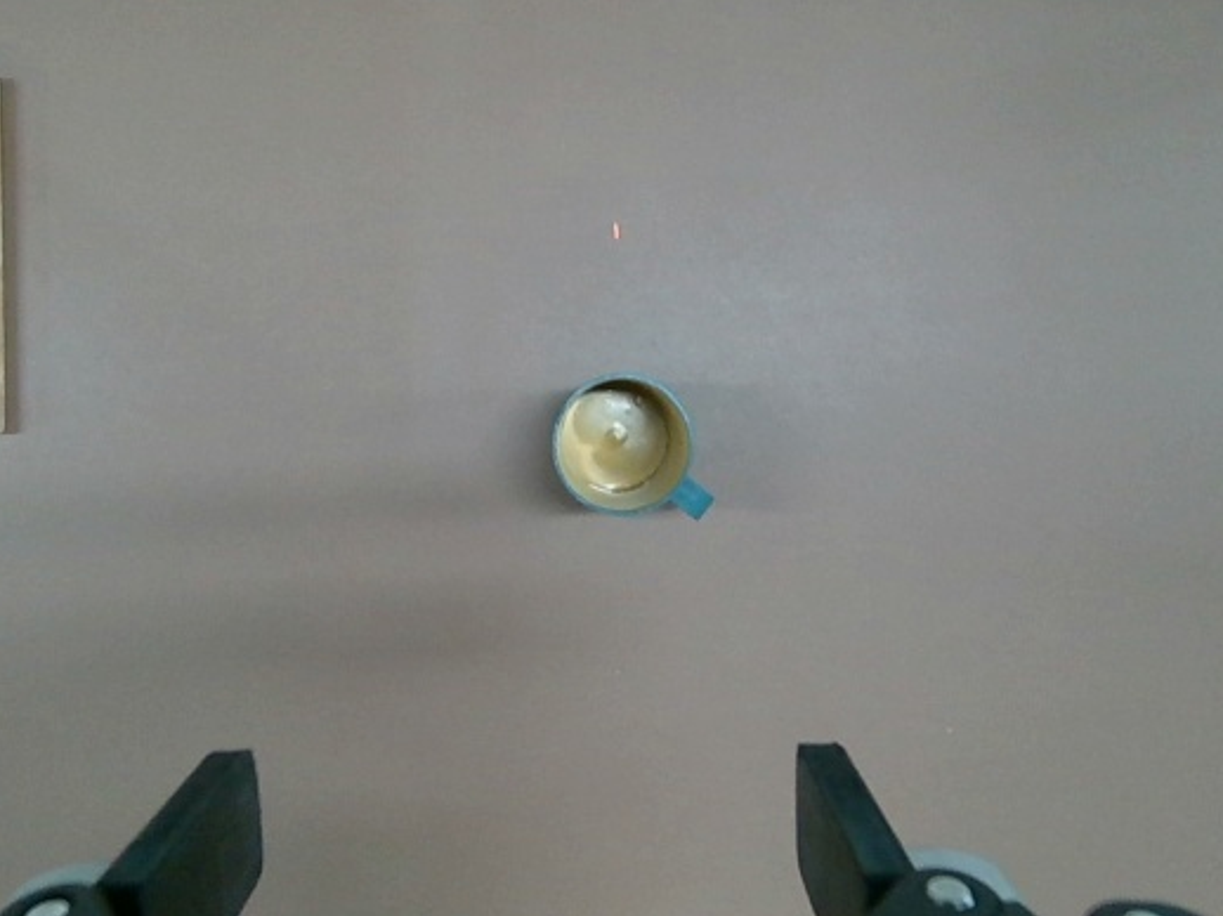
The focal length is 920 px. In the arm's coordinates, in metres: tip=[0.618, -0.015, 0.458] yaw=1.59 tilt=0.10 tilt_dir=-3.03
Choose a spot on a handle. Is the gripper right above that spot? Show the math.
Handle: pixel (690, 496)
Spot straight below the gripper: (573, 507)
Gap right in the picture ≈ 0.076 m
Gap up in the picture ≈ 0.009 m
Picture right, in the arm's axes = (cos(yaw), sin(yaw)) = (cos(1.59), sin(1.59)) = (-0.019, 1.000)
Picture up, in the arm's axes = (-sin(yaw), cos(yaw)) = (-1.000, -0.019)
Move = gap right × picture right + gap up × picture up = 0.076 × (-0.019, 1.000) + 0.009 × (-1.000, -0.019) = (-0.010, 0.076) m
Target = tip + move = (0.618, -0.015) + (-0.010, 0.076) = (0.608, 0.061) m
Length of the move = √((-0.010)² + 0.076²) = 0.077 m
Lined up (within 0.02 m)? 0.077 ≥ 0.02, so no
